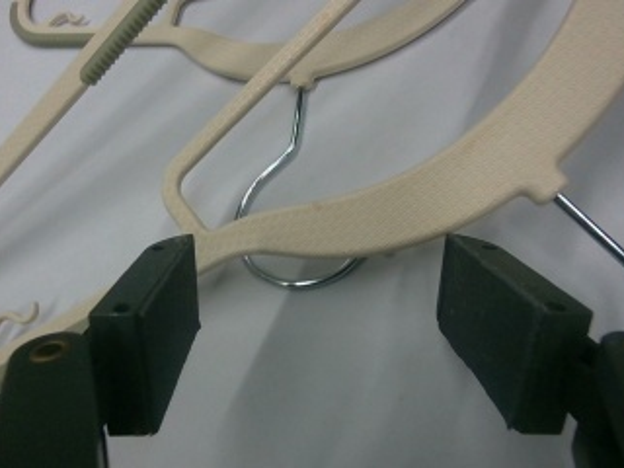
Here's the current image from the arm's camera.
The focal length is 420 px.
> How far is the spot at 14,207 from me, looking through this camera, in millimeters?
Looks like 187 millimetres.
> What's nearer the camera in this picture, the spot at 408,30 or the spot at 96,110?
Going with the spot at 408,30.
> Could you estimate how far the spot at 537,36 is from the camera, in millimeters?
141 millimetres.
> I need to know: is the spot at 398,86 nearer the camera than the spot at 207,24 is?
yep
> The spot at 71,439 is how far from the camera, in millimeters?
About 48 millimetres from the camera.
